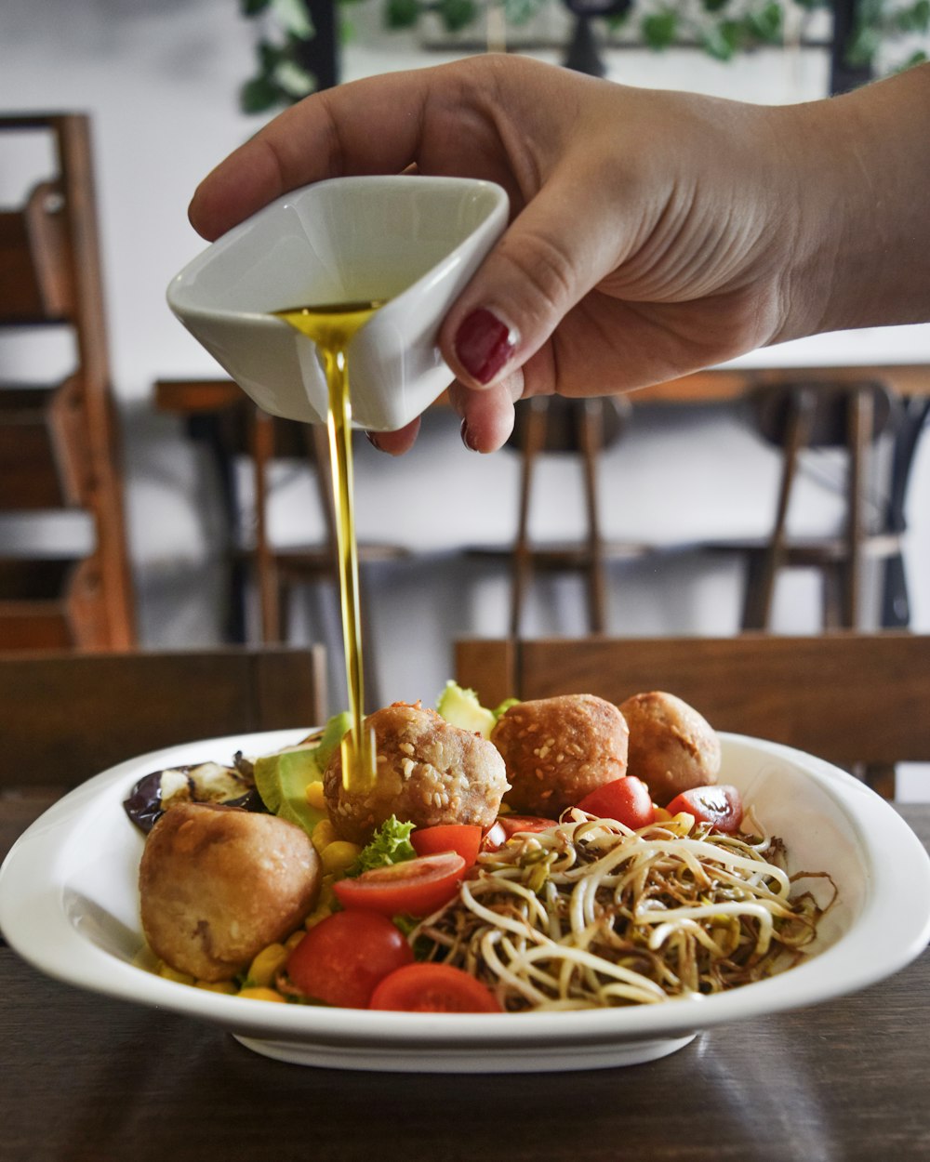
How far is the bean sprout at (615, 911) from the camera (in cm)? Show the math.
Endpoints: (408, 938), (819, 906)
Actual span ≈ 11.2 cm
Span in pixels = √((819 − 408)² + (938 − 906)²) = 412 px
Focal length ≈ 1920 px
Depth = focal length × actual span / span in pixels = 1920 × 11.2 / 412 = 52.2 cm
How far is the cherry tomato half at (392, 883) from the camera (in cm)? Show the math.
Endpoints: (338, 901), (465, 866)
Actual span ≈ 3.6 cm
Span in pixels = √((465 − 338)² + (901 − 866)²) = 132 px
Depth = focal length × actual span / span in pixels = 1920 × 3.6 / 132 = 52.4 cm
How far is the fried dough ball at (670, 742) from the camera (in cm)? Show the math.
Endpoints: (663, 691), (663, 806)
Actual span ≈ 3.8 cm
Span in pixels = 806 − 691 = 115 px
Depth = focal length × actual span / span in pixels = 1920 × 3.8 / 115 = 63.4 cm
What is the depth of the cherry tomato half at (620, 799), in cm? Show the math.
Endpoints: (586, 795), (653, 820)
Actual span ≈ 2.2 cm
Span in pixels = √((653 − 586)² + (820 − 795)²) = 72 px
Depth = focal length × actual span / span in pixels = 1920 × 2.2 / 72 = 58.7 cm
